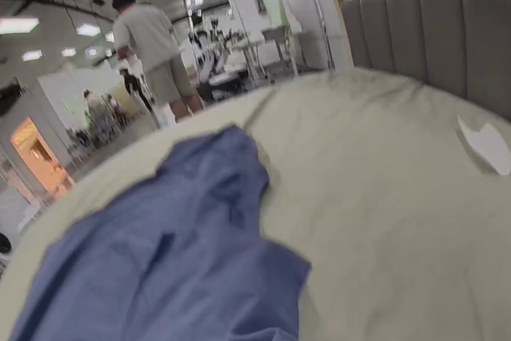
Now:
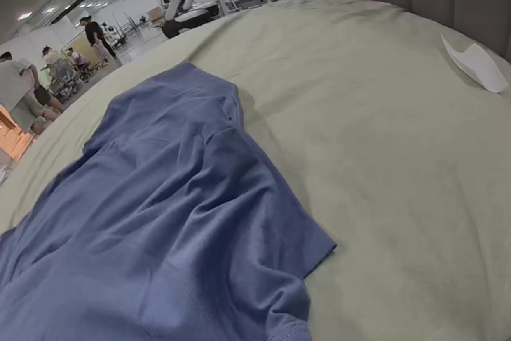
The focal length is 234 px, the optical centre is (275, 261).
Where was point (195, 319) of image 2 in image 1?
out of view
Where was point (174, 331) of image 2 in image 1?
out of view
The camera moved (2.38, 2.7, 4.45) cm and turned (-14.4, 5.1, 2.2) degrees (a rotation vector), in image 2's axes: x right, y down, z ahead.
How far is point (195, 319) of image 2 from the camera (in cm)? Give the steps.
Same point in image 1: out of view, so can't triangulate
Estimated depth ≈ 11.7 cm
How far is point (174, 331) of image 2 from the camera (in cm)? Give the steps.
Same point in image 1: out of view, so can't triangulate
Estimated depth ≈ 11.7 cm
